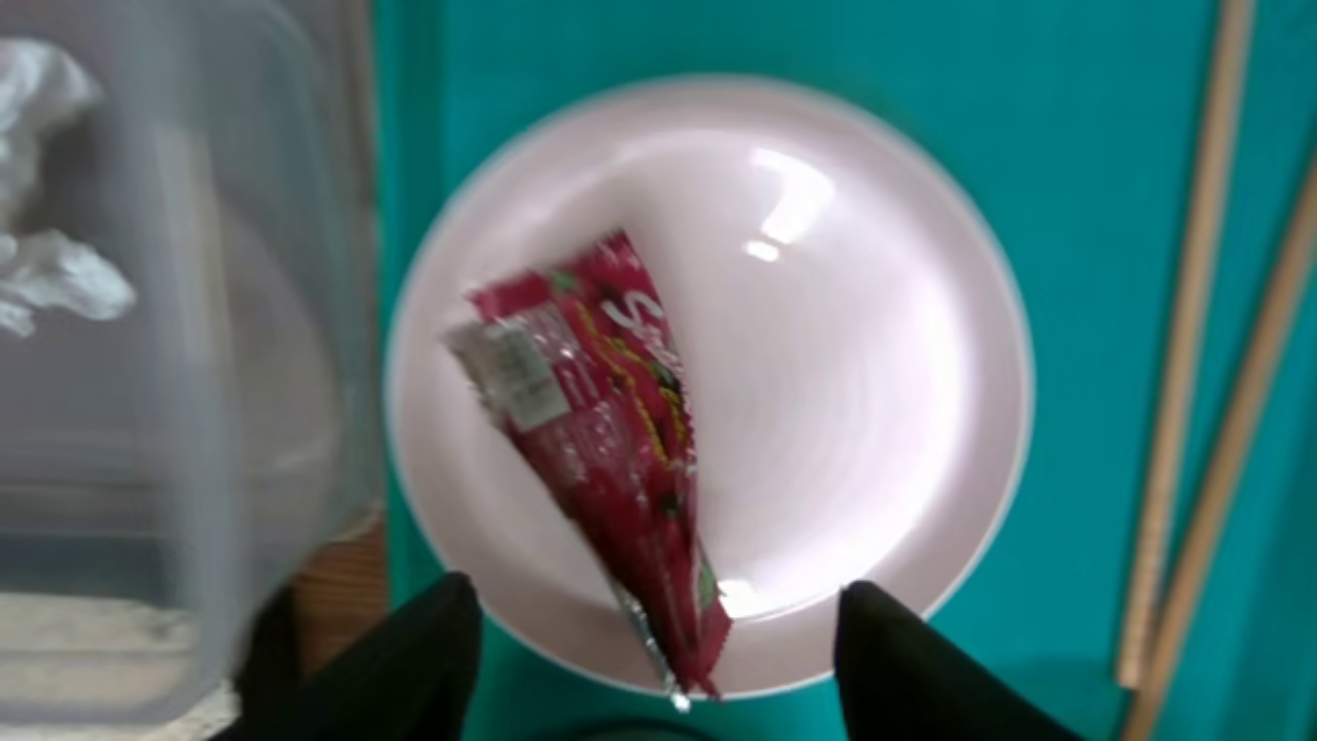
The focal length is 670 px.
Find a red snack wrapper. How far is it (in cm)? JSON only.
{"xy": [568, 359], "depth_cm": 19.3}
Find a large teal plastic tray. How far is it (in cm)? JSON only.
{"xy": [1040, 89], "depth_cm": 18.9}
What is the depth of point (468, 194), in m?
0.18
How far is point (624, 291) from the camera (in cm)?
17.6
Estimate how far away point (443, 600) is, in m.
0.08
